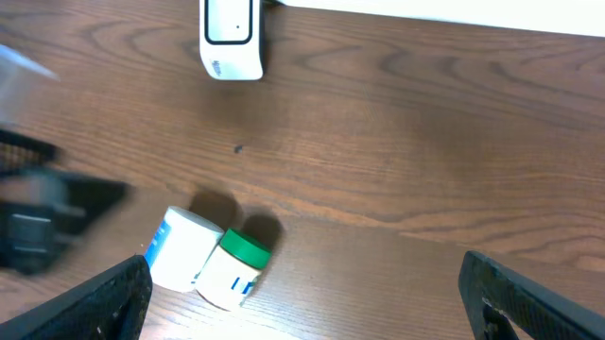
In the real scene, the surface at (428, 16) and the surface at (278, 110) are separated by 28.8 cm, point to point.
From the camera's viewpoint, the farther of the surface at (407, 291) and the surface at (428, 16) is the surface at (428, 16).
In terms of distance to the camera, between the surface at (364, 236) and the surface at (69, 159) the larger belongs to the surface at (69, 159).
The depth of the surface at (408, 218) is 42.5 cm.
